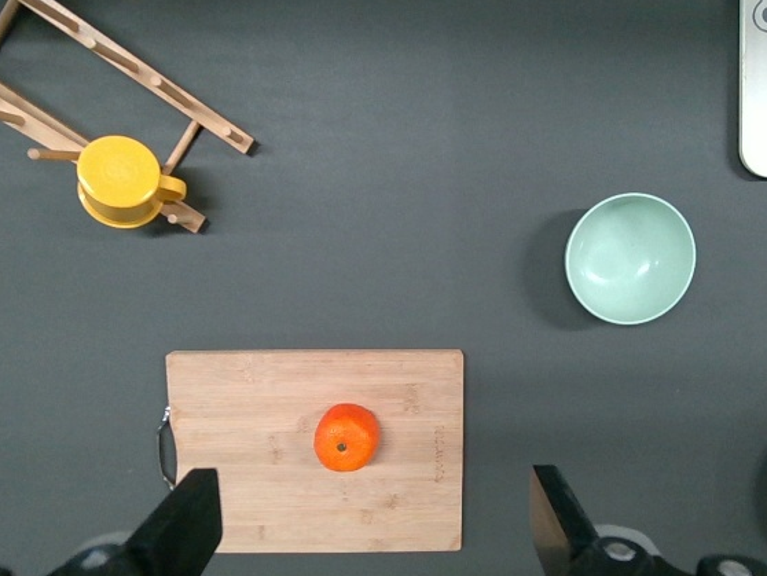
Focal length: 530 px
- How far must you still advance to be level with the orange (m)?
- Around 0.373 m.
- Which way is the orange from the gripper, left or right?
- Left.
